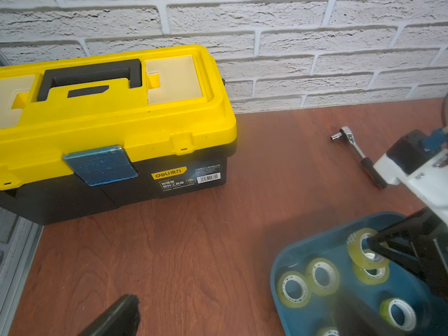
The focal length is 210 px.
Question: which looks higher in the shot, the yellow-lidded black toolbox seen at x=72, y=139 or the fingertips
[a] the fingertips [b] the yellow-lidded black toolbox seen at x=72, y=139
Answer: b

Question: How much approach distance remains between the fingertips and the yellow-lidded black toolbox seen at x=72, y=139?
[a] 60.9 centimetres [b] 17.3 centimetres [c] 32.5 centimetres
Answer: b

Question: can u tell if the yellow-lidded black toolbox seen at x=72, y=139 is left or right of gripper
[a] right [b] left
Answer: b

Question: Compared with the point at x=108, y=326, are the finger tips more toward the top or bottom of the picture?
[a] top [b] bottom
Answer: a

